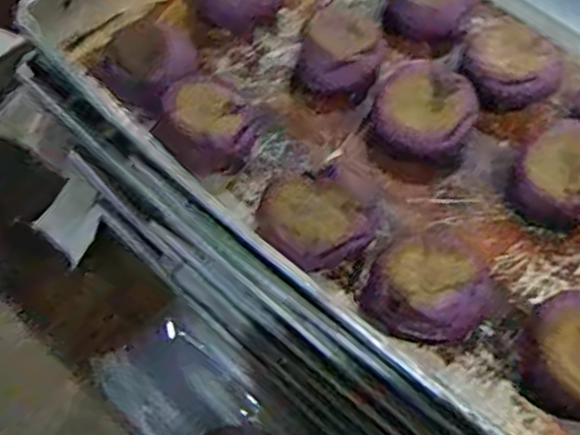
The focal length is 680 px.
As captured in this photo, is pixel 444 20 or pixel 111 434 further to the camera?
pixel 444 20

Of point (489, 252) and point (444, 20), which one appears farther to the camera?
point (444, 20)

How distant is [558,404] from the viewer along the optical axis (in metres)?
0.463

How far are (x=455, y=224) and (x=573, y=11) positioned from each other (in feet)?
0.906

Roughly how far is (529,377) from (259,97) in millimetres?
313

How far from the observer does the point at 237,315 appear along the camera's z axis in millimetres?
600

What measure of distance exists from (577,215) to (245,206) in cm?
26.1

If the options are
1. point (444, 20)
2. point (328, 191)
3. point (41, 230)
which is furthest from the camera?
point (41, 230)

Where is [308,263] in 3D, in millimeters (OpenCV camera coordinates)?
(13, 34, 502)

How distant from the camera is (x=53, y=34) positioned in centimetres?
58.5

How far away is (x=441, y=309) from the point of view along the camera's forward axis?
1.533 ft

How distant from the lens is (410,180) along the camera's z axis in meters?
0.556

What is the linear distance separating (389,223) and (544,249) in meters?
0.123

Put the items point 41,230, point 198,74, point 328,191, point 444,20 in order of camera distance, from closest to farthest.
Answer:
point 328,191 → point 198,74 → point 444,20 → point 41,230

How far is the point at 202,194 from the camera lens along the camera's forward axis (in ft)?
1.741

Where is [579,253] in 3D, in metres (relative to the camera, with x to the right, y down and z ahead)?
(0.226, 0.028, 0.534)

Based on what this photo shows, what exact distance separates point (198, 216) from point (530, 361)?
269 millimetres

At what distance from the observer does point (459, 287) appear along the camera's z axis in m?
0.469

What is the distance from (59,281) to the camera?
773 mm

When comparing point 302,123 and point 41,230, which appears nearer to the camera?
point 302,123

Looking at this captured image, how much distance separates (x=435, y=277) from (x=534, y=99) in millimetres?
215

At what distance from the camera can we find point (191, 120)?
1.673ft

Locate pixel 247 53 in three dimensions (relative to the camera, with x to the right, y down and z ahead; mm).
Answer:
(-39, -149, 620)
